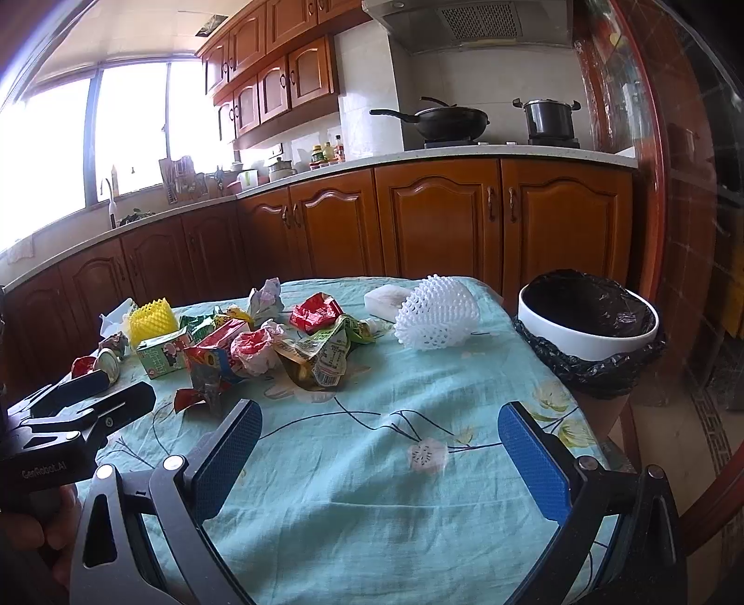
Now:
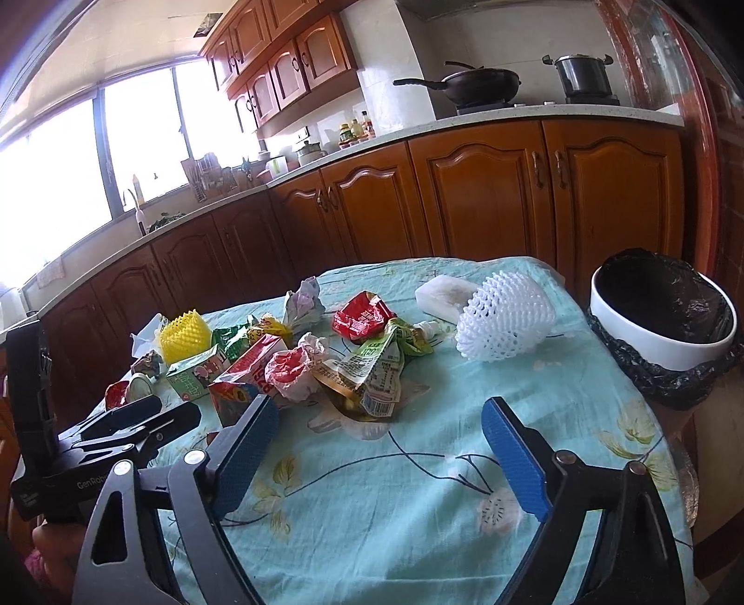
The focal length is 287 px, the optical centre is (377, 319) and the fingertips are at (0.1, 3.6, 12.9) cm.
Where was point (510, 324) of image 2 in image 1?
[439, 317]
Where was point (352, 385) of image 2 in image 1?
[306, 356]
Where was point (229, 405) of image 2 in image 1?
[197, 369]
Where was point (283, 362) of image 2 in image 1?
[248, 339]
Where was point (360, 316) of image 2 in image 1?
[315, 311]
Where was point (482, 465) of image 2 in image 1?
[412, 418]
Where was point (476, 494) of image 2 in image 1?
[407, 439]
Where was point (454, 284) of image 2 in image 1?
[398, 291]
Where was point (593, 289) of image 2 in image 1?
[520, 299]
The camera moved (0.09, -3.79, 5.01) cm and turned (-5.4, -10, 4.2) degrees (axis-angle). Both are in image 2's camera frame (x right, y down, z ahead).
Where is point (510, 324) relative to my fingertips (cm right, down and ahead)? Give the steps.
In image 1: (439, 317)
Lens distortion: small
With the camera's turn undone = (439, 317) rotated by (5.4, 10, -4.2) degrees = (493, 282)
Shift in y = 282 − 324 = -42 px
Pixels from centre = 282 − 319 = -37 px
Depth = (focal length × move down − pixels from centre × move ahead) ÷ shift = (287 × (-3.79) − (-37) × 5.01) ÷ (-42) = (-1087.73 − (-185.37)) ÷ (-42) = -902.36 ÷ (-42) = 21.5 cm
Right of the camera ≈ 10.7 cm
Down from the camera ≈ 0.4 cm
From the fingertips = (right, down, depth) − fingertips = (10.7, 0.4, 21.5) − (0.1, 3.6, 12.9) = (10.6, -3.2, 8.6) cm
Between the fingers? no
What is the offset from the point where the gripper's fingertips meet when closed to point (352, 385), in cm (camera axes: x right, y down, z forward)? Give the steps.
In image 1: (306, 356)
Lens distortion: small
With the camera's turn undone = (306, 356) rotated by (5.4, 10, -4.2) degrees = (360, 331)
Shift in y = 331 − 385 = -54 px
Pixels from centre = 331 − 319 = 12 px
Depth = (focal length × move down − pixels from centre × move ahead) ÷ shift = (287 × (-3.79) − 12 × 5.01) ÷ (-54) = (-1087.73 − 60.12) ÷ (-54) = -1147.85 ÷ (-54) = 21.3 cm
Right of the camera = (x − centre x) × depth ÷ focal length = (352 − 377) × 21.3 ÷ 287 = -1.9 cm
Down from the camera = (y − centre y) × depth ÷ focal length = (385 − 319) × 21.3 ÷ 287 = 4.9 cm
From the fingertips = (right, down, depth) − fingertips = (-1.9, 4.9, 21.3) − (0.1, 3.6, 12.9) = (-2.0, 1.3, 8.4) cm
Between the fingers? no
